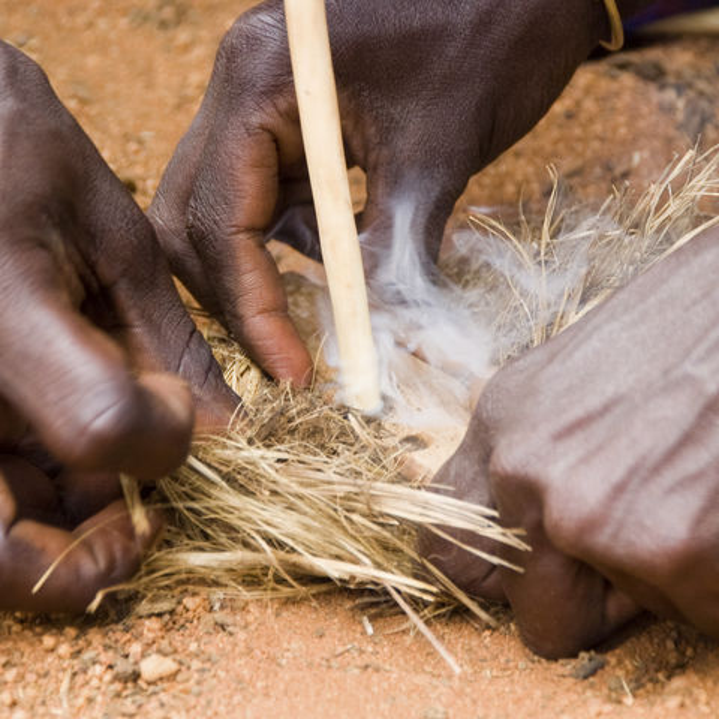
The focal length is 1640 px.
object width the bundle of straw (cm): 10.6
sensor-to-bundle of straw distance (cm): 47.5
